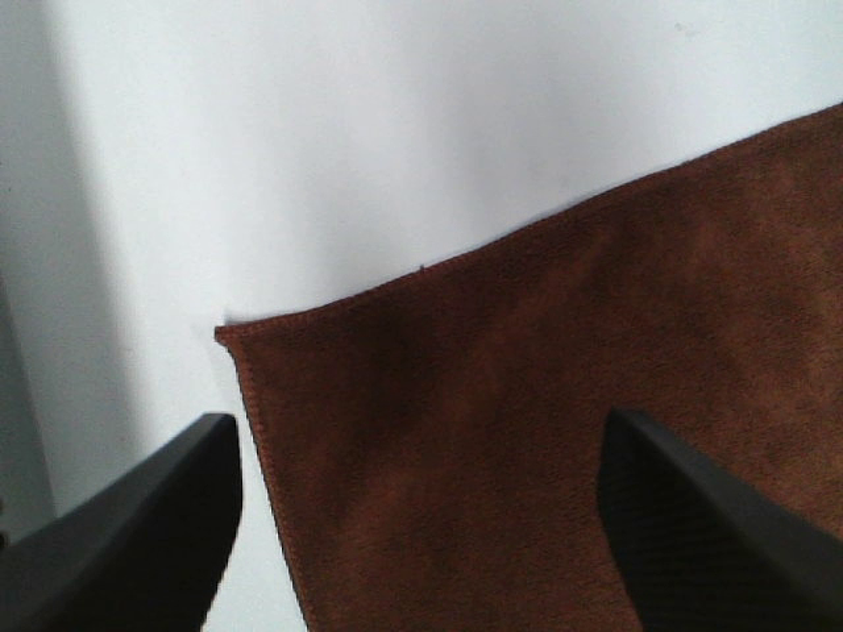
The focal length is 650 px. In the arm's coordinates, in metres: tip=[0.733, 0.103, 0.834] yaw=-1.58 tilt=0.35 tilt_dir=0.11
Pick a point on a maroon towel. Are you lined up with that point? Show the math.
Maroon towel: at (428, 408)
Where the gripper would land: (424, 373)
Error right in the image ≈ 0.002 m
Error up in the image ≈ -0.012 m
Image right, in the arm's axes = (cos(yaw), sin(yaw)) = (cos(-1.58), sin(-1.58)) = (-0.009, -1.000)
Image up, in the arm's axes = (-sin(yaw), cos(yaw)) = (1.000, -0.009)
Move = error right × image right + error up × image up = 0.002 × (-0.009, -1.000) + (-0.012) × (1.000, -0.009) = (-0.012, -0.002) m
New position = tip + move = (0.733, 0.103) + (-0.012, -0.002) = (0.721, 0.101) m
Length of the move = √((-0.012)² + (-0.002)²) = 0.012 m
Lined up (within 0.02 m)? 0.012 < 0.02, so yes
